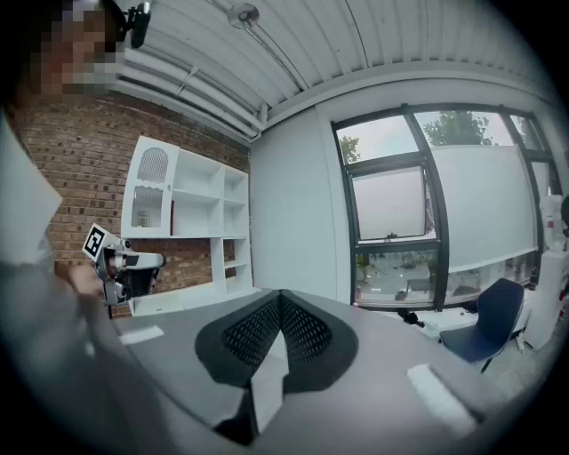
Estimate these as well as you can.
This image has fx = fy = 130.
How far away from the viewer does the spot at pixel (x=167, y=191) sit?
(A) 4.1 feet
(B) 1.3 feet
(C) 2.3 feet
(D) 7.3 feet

C

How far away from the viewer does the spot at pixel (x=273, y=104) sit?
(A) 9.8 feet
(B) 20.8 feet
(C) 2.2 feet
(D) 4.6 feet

D

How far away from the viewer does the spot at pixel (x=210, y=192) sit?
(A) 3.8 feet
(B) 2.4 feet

A

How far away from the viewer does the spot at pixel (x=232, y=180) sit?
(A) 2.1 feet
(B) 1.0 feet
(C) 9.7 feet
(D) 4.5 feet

D

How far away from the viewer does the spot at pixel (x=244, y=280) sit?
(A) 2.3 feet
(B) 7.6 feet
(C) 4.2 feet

C

